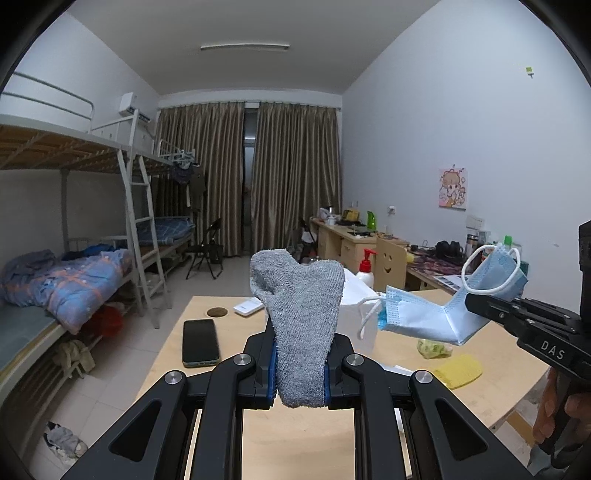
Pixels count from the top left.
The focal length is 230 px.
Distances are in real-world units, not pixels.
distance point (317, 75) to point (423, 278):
3.515 m.
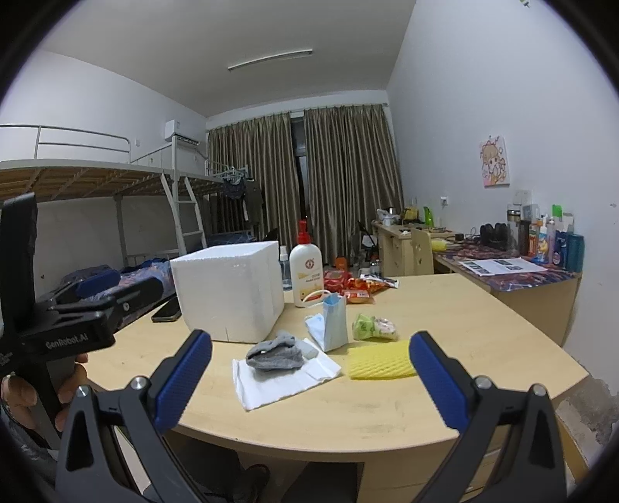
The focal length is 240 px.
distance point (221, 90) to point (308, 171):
2.075 m.
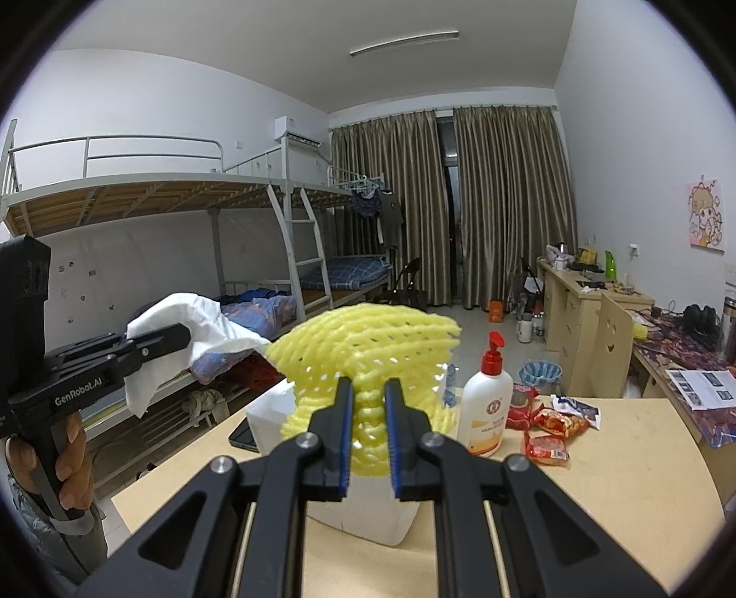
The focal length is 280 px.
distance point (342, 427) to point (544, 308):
2.967 m.
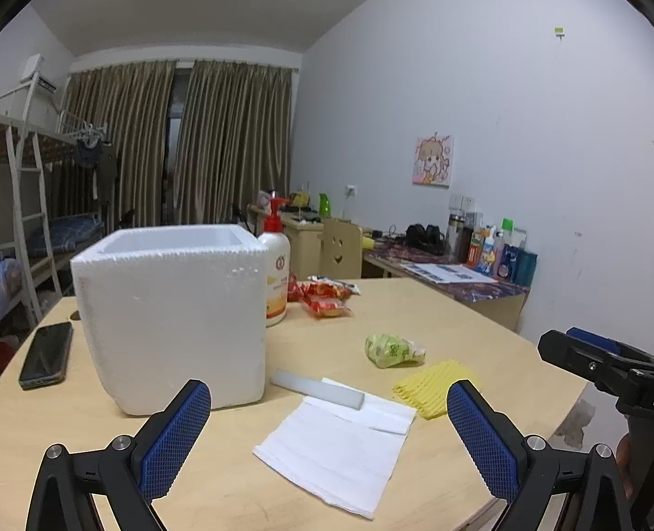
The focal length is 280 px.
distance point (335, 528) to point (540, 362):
0.472 m.
